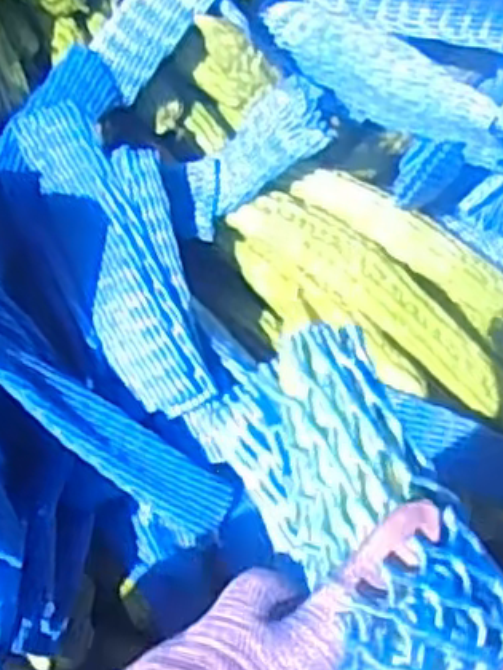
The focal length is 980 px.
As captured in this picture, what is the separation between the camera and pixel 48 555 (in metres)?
0.694

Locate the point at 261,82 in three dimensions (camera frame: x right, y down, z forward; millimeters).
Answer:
(7, -194, 821)

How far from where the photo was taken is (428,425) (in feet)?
2.555

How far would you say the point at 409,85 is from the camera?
0.841m

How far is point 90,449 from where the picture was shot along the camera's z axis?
2.243 ft

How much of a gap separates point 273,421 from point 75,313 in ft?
1.349

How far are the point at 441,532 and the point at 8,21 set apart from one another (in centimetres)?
69.5

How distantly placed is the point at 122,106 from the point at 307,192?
18.2 cm

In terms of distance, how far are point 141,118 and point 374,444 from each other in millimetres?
642

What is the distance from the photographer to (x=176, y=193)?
806 mm

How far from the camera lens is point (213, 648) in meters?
0.318

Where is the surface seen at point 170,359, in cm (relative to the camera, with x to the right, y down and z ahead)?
(-6.1, 2.0, 73.6)

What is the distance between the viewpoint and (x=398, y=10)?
901mm

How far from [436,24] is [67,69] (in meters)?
0.317

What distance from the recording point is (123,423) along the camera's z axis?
70.5 centimetres

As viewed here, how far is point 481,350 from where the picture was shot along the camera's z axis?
2.749ft

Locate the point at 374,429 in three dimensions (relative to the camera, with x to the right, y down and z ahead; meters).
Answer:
(0.043, 0.034, 0.345)
